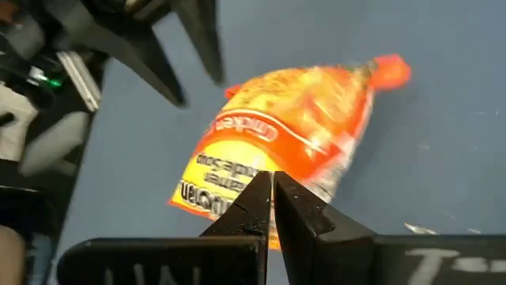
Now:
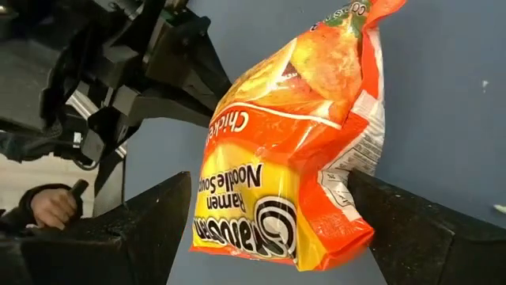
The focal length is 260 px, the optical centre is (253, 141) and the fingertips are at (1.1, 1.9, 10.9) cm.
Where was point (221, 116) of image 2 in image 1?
[245, 116]
